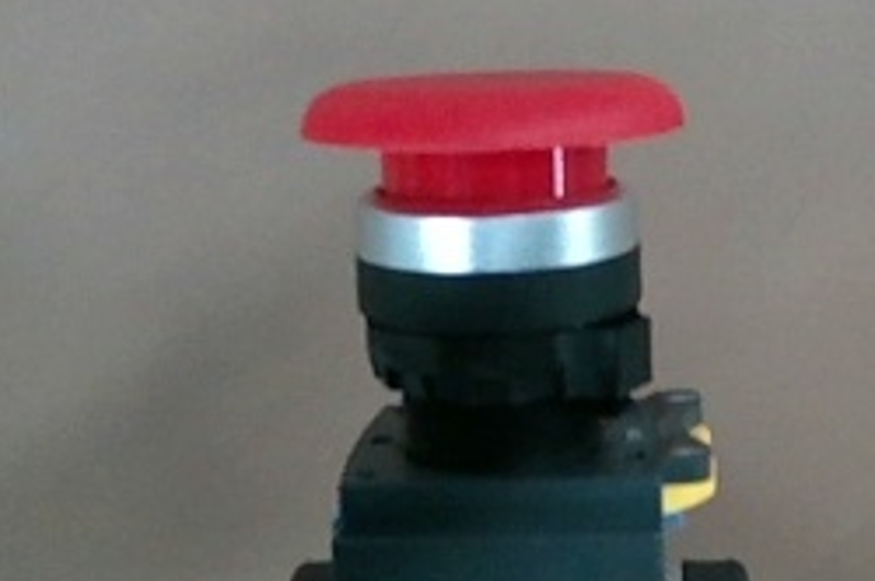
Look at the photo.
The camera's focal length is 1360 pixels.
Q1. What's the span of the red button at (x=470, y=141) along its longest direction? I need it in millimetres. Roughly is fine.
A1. 35

